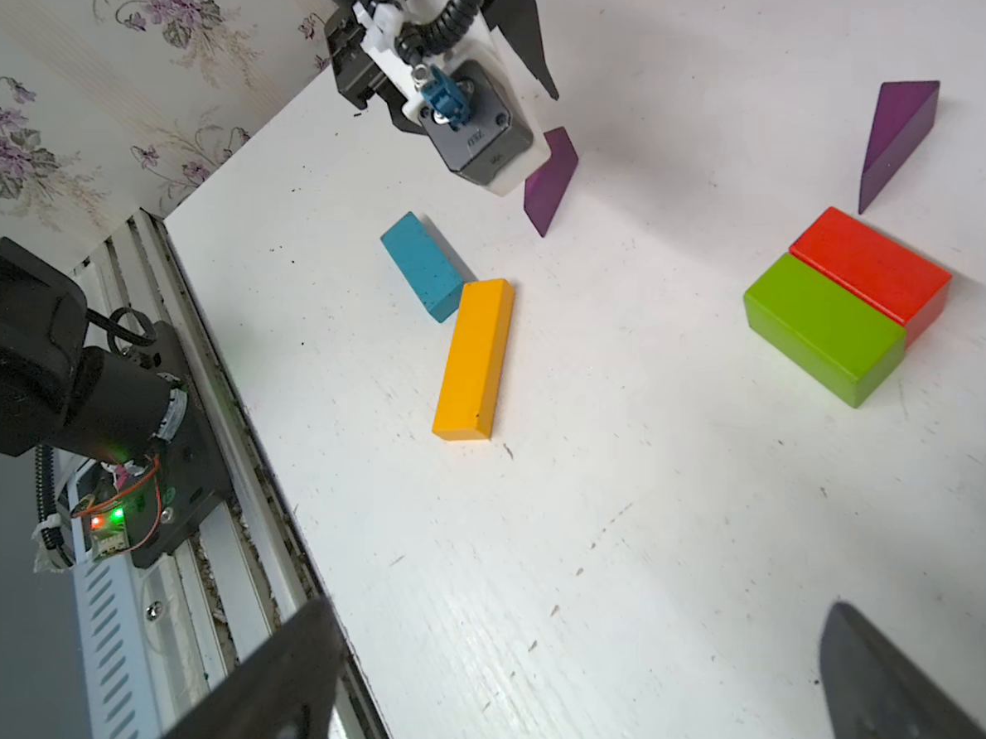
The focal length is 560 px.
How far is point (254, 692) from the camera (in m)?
0.074
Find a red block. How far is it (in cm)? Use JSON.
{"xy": [849, 252], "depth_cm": 25.0}
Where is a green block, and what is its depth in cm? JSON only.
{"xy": [810, 317], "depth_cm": 24.3}
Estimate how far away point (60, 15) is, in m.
0.489
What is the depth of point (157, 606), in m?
0.326
